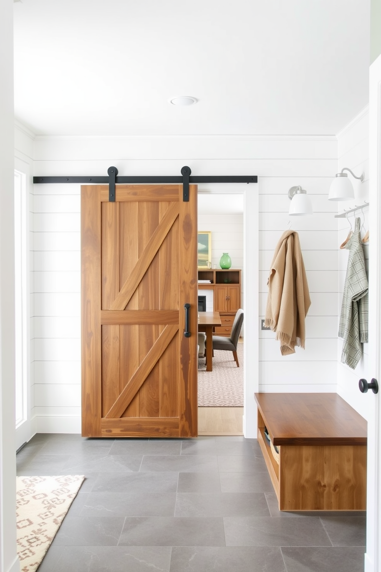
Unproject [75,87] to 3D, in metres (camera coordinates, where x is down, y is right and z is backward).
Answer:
(-1.23, -0.71, -2.65)

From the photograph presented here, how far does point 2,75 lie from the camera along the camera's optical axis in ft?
5.08

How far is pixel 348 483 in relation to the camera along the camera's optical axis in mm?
2506

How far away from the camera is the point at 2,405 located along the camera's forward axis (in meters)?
1.57

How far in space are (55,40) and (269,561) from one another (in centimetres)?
273

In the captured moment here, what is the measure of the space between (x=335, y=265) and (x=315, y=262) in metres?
0.16

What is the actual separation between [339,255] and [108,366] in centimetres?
210

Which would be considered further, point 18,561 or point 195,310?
point 195,310

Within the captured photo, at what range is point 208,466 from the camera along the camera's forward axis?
3045 mm

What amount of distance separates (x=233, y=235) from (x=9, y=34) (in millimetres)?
7384

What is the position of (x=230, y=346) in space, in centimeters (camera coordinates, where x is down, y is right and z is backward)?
(83, 55, -587)

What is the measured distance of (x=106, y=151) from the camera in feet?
11.7

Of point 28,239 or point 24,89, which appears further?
point 28,239

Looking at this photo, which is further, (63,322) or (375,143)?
(63,322)

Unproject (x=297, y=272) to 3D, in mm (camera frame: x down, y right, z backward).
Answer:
(-100, 806, -3205)

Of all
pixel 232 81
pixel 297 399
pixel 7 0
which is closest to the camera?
pixel 7 0

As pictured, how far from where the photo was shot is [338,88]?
8.72 feet

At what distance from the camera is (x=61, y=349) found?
3621 millimetres

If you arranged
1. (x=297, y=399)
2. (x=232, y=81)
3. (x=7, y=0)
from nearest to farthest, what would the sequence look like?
(x=7, y=0) < (x=232, y=81) < (x=297, y=399)

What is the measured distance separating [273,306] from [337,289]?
650 millimetres

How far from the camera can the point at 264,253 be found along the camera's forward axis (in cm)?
353

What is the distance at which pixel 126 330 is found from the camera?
3494 millimetres

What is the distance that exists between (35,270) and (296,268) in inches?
84.6
